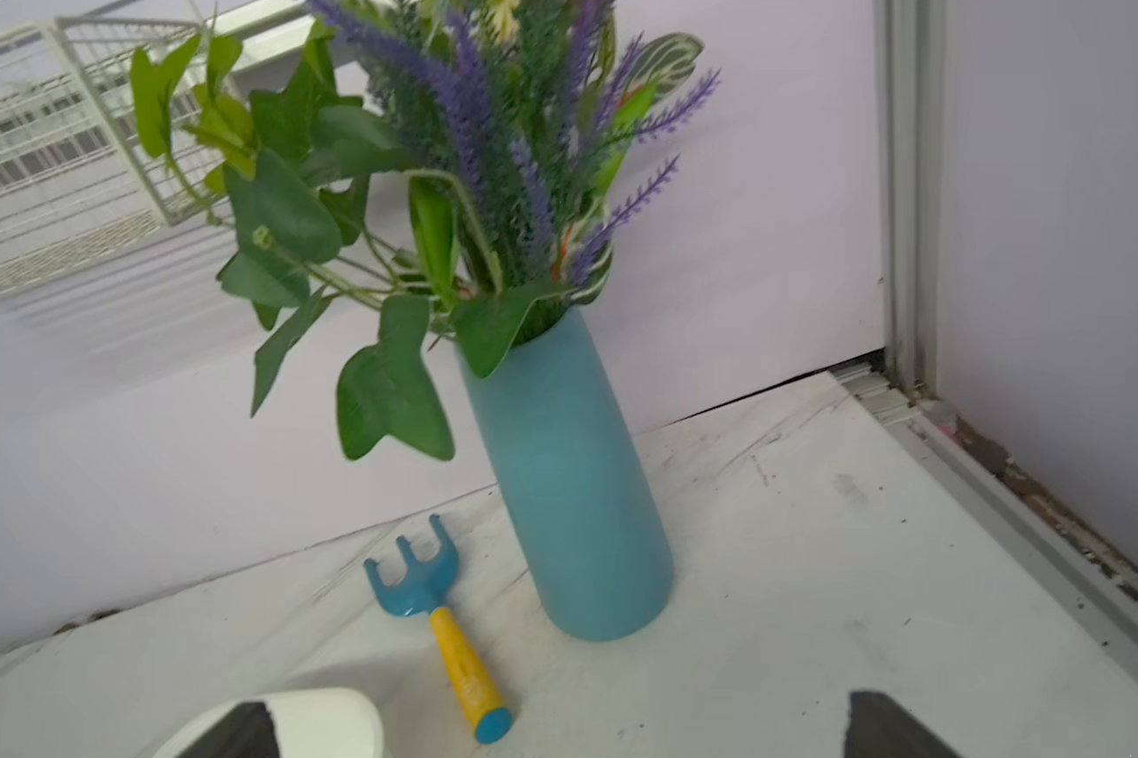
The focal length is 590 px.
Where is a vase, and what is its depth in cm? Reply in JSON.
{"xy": [550, 417], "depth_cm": 31.3}
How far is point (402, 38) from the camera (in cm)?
23.0
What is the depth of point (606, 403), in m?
0.332
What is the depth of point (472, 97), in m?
0.230
